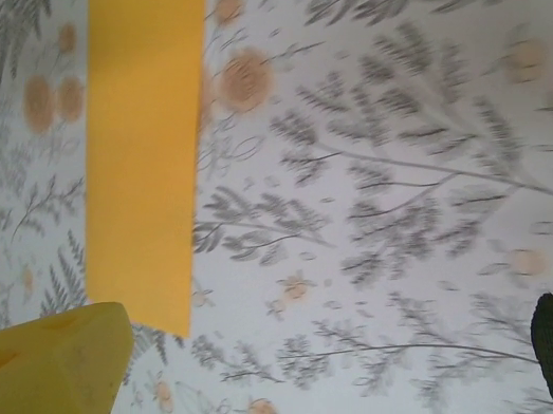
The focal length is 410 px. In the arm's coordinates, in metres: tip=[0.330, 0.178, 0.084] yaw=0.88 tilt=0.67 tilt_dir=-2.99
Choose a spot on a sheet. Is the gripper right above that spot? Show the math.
Sheet: pixel (142, 151)
Spot straight below the gripper: (429, 253)
Error right in the image ≈ -0.163 m
Error up in the image ≈ 0.042 m
Image right, in the arm's axes = (cos(yaw), sin(yaw)) = (cos(0.88), sin(0.88)) = (0.637, 0.771)
Image up, in the arm's axes = (-sin(yaw), cos(yaw)) = (-0.771, 0.637)
Move = error right × image right + error up × image up = -0.163 × (0.637, 0.771) + 0.042 × (-0.771, 0.637) = (-0.136, -0.099) m
New position = tip + move = (0.330, 0.178) + (-0.136, -0.099) = (0.194, 0.079) m
Length of the move = √((-0.136)² + (-0.099)²) = 0.168 m
Lined up (within 0.02 m)? 0.168 ≥ 0.02, so no
